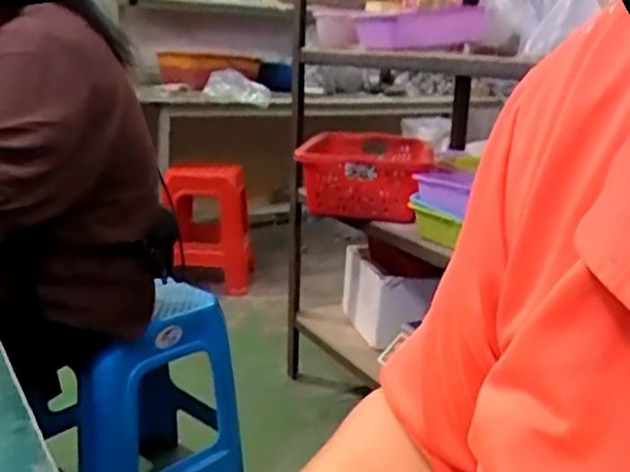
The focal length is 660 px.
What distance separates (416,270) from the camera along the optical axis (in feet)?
5.440

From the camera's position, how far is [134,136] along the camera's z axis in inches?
37.98

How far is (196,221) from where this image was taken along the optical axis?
278.0 centimetres

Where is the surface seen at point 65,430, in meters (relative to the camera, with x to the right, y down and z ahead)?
(-0.541, 0.420, 1.426)

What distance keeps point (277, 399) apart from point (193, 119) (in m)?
0.897

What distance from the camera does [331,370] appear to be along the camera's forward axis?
74.04 inches

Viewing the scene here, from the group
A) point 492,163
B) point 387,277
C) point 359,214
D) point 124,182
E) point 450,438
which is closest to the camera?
point 492,163

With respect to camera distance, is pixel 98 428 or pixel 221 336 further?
pixel 221 336

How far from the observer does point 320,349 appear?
6.076 feet

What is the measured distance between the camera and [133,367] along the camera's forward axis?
1128 millimetres

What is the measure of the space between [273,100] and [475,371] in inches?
83.75

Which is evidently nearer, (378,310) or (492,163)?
(492,163)

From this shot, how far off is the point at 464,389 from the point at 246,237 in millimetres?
2324

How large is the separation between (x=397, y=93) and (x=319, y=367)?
141.1 centimetres

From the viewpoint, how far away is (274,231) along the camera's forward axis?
284.9cm

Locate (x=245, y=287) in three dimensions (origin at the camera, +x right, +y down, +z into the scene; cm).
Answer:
(-26.5, 19.6, 250.8)

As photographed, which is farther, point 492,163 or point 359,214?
point 359,214

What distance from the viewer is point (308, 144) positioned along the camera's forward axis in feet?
4.835

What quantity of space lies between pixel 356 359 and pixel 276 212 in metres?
1.324

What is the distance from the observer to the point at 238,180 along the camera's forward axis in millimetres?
2362

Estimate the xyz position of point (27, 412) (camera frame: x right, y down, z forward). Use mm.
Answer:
(-188, 115, 430)

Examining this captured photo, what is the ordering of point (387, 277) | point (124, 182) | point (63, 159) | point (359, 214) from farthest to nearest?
point (387, 277) > point (359, 214) > point (124, 182) > point (63, 159)

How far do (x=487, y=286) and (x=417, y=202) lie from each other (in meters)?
1.074
